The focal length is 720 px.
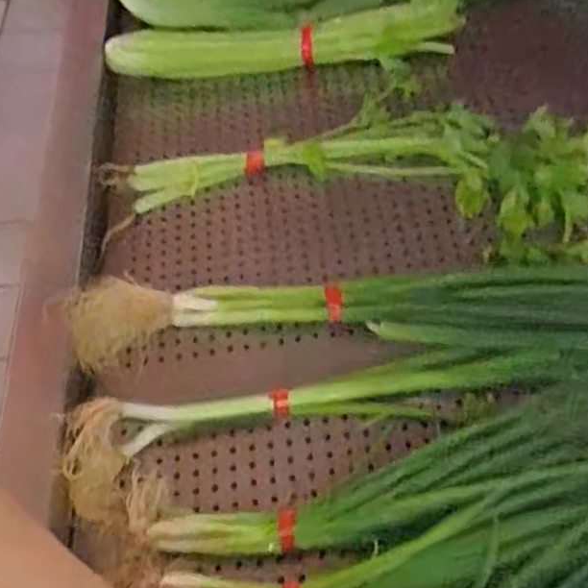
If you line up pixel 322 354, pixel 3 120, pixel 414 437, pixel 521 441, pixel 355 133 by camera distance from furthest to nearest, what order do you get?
pixel 3 120, pixel 355 133, pixel 322 354, pixel 414 437, pixel 521 441

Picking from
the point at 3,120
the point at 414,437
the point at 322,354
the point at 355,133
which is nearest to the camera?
the point at 414,437

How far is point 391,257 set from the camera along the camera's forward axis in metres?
0.674

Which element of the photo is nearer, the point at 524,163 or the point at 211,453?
the point at 211,453

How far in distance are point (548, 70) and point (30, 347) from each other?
613 millimetres

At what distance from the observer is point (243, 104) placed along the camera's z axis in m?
0.829

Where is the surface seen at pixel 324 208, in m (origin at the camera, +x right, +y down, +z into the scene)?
(0.029, -0.083, 0.707)

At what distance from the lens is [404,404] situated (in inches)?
22.72

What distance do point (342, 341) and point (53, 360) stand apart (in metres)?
0.253

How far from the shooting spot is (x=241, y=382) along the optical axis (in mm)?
639

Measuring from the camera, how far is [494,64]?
0.791m

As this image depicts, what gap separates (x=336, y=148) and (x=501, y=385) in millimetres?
298

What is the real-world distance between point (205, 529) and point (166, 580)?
0.144 ft

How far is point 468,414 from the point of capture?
56.7 cm

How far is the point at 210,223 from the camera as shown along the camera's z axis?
72.6cm

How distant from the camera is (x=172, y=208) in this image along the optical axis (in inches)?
28.97

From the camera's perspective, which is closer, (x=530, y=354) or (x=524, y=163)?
(x=530, y=354)

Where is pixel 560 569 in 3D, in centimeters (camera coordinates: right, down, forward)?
(17.4, 17.9, 46.4)

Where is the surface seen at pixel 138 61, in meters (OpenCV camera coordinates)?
(-0.178, -0.266, 0.840)

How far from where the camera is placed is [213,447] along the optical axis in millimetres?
586

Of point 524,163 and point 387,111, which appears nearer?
point 524,163

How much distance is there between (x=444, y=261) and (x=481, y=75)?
25.7 cm

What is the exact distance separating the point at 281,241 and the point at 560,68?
0.376 m
